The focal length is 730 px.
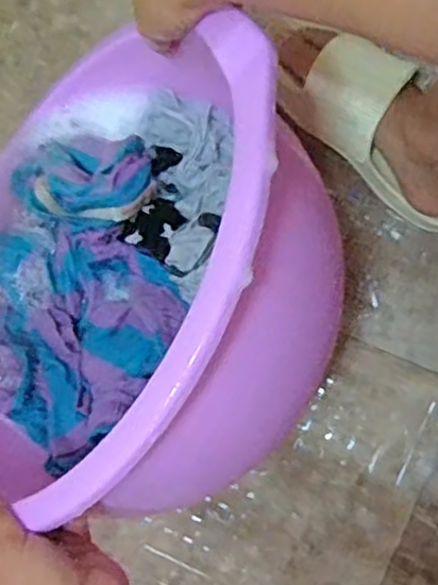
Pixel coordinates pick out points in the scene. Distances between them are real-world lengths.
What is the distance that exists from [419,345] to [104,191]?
32.4cm

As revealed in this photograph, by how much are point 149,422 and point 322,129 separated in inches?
14.09

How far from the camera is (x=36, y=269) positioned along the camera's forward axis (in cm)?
63.6

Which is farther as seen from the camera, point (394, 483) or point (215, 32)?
point (394, 483)

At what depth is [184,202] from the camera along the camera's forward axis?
0.602 metres

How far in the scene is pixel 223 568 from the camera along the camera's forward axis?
2.317 ft

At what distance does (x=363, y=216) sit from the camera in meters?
0.689

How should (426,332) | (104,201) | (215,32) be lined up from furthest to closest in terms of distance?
1. (426,332)
2. (104,201)
3. (215,32)

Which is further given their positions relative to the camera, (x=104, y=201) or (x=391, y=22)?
(x=104, y=201)

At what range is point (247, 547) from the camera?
0.705m

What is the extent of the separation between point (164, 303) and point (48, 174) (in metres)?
0.148

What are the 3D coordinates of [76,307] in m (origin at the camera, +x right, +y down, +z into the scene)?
(-0.123, 0.013, 0.620)

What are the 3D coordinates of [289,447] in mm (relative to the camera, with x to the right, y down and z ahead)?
(69, 151, 703)

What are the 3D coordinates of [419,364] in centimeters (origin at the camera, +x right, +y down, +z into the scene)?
(18.8, 6.8, 68.4)

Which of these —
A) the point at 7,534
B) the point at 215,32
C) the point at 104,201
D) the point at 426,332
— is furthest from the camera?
the point at 426,332

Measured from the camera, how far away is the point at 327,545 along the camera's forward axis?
696 mm

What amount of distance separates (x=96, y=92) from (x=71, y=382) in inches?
9.79

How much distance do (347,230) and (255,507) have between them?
0.283 meters

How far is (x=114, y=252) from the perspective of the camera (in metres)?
0.608

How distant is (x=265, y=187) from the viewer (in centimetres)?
39.3

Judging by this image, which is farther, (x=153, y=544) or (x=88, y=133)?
(x=153, y=544)

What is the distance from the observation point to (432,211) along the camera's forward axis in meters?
0.645

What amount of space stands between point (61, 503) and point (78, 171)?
0.966ft
